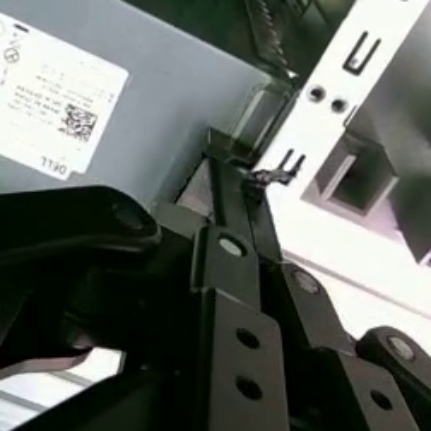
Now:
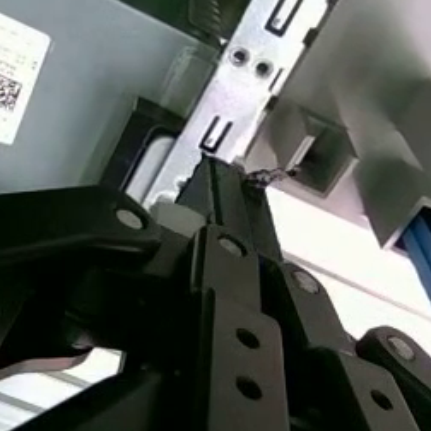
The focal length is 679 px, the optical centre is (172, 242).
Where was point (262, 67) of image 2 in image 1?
[337, 104]
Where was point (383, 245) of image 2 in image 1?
[419, 260]
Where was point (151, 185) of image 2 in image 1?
hidden
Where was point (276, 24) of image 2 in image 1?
[353, 64]
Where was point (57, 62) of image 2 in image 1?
[133, 95]
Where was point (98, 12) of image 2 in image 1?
[176, 49]
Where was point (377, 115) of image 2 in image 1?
[413, 133]
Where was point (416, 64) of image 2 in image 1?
out of view
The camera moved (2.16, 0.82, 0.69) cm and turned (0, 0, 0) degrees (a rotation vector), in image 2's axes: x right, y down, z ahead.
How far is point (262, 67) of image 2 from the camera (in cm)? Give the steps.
Same point in image 1: (337, 104)
Lens distortion: small
Without the rotation = (337, 104) rotated by (0, 0, 0) degrees = (337, 104)
Disparity in x = 337 − 262 = 75 px
Pixels from centre = 337 − 172 = 165 px
Depth = (focal length × move right − pixels from centre × move ahead) / disparity = (679 × 2.16 − 165 × 0.69) / 75 = (1466.64 − 113.85) / 75 = 1352.79 / 75 = 18.0 cm
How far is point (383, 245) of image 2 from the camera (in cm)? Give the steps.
Same point in image 1: (419, 260)
Lens distortion: small
Without the rotation = (419, 260) rotated by (0, 0, 0) degrees = (419, 260)
Disparity in x = 419 − 383 = 36 px
Pixels from centre = 419 − 172 = 247 px
Depth = (focal length × move right − pixels from centre × move ahead) / disparity = (679 × 2.16 − 247 × 0.69) / 36 = (1466.64 − 170.43) / 36 = 1296.21 / 36 = 36.0 cm
